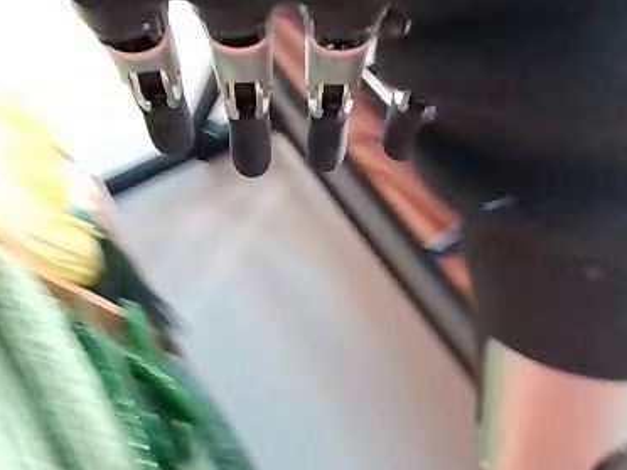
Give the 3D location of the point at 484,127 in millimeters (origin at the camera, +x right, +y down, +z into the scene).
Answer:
(24, -15, 73)

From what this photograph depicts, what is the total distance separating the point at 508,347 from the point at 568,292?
0.024 meters

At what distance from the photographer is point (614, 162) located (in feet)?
0.229

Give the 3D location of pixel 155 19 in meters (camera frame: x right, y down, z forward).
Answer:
(-0.035, -0.047, 0.116)

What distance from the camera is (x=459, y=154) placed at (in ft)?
0.267

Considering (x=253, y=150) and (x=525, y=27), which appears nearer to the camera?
(x=525, y=27)

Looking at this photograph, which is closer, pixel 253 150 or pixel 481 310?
pixel 481 310

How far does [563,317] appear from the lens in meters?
0.095

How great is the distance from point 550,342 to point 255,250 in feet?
2.656

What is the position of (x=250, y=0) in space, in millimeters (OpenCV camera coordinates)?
(-10, -35, 80)

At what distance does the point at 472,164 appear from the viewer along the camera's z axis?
8.1 cm

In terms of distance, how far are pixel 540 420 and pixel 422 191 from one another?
430 mm

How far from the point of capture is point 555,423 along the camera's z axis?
0.376ft

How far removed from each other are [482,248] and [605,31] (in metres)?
0.049

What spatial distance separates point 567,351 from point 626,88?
6.1 cm

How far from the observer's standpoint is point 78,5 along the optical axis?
95mm

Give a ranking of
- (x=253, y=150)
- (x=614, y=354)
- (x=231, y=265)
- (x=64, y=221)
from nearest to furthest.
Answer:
1. (x=614, y=354)
2. (x=253, y=150)
3. (x=64, y=221)
4. (x=231, y=265)

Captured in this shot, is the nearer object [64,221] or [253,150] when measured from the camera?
[253,150]

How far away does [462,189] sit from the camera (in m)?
0.086

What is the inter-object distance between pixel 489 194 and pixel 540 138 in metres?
0.014

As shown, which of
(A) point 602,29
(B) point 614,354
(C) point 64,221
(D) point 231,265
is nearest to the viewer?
(A) point 602,29

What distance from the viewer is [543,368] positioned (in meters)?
0.107

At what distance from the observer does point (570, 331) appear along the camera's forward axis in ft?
0.316
